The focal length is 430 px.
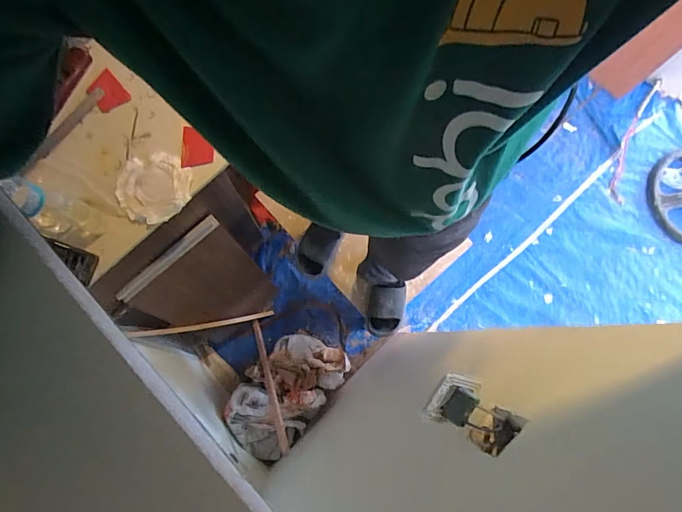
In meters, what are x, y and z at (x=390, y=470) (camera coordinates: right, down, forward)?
(0.138, 0.611, 1.229)

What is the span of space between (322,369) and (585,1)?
1.474 metres

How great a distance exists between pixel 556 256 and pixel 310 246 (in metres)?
1.247

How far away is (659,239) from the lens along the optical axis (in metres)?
2.039

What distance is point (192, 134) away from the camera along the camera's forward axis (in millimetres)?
1056

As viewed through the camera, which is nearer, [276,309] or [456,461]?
[456,461]

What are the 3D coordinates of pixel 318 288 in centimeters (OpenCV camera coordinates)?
(-10.7, 14.5, 192.1)

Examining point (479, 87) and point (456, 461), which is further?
point (456, 461)

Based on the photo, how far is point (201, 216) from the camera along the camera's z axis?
1189 millimetres

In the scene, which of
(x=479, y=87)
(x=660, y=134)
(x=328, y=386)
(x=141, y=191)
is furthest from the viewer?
(x=660, y=134)

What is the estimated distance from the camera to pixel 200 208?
1.166 metres

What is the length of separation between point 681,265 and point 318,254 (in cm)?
171.3

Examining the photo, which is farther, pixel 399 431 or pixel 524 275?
pixel 524 275

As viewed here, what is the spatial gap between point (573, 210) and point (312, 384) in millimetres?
1453

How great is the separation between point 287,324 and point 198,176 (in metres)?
0.957

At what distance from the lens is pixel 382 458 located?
1.274 m

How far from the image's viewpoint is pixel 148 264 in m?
1.133

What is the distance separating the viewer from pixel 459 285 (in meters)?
1.951

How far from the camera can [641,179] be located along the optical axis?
2.135 meters

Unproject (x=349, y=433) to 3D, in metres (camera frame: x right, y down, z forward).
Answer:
(0.025, 0.585, 1.407)

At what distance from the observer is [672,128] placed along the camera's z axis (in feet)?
7.203

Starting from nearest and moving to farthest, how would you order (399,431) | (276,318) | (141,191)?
(141,191)
(399,431)
(276,318)

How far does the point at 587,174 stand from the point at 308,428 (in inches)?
67.75
